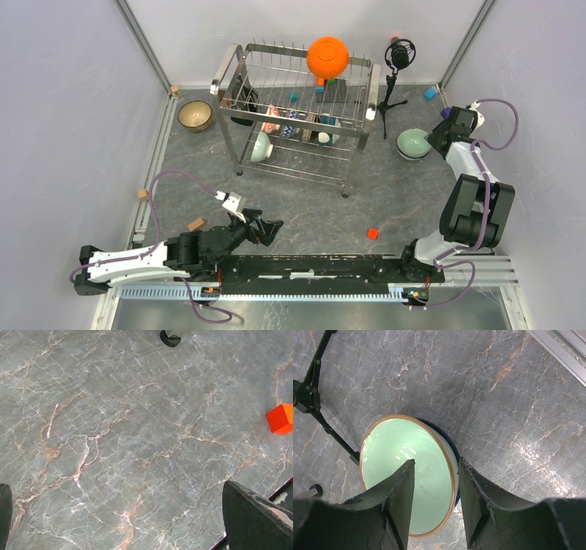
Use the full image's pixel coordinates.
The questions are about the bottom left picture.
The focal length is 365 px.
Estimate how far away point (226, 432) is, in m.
0.379
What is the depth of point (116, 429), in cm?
31.9
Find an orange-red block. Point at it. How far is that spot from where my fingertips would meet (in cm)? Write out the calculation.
Where the fingertips would meet: at (115, 492), depth ~ 14.9 cm
Orange-red block: at (284, 418), depth ~ 39.8 cm
Ahead = object depth - fingertip depth = 39.8 - 14.9 = 24.9 cm
Right of the fingertips ~ 18.2 cm
Down from the fingertips ~ -4.9 cm
Total distance = sqrt(ahead**2 + right**2 + down**2) = sqrt(24.9**2 + 18.2**2 + (-4.9)**2) = 31.2 cm
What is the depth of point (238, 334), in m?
0.463
